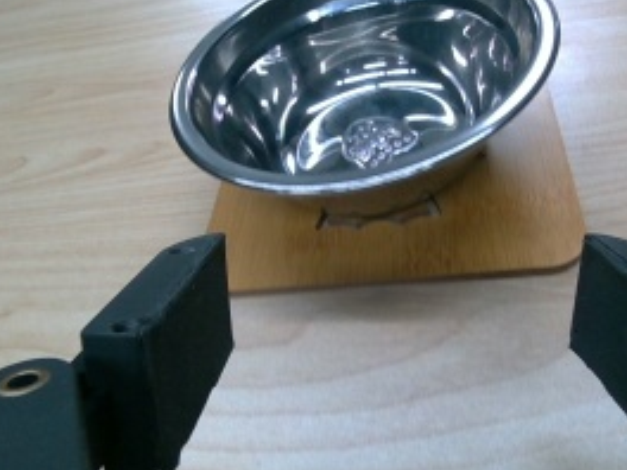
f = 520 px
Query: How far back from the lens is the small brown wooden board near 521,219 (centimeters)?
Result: 17.0 centimeters
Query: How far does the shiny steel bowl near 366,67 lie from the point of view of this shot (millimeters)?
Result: 223 millimeters
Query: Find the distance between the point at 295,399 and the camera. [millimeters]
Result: 161 millimeters
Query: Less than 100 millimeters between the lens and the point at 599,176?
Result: No
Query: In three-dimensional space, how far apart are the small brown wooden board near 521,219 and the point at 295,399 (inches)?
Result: 3.7 inches
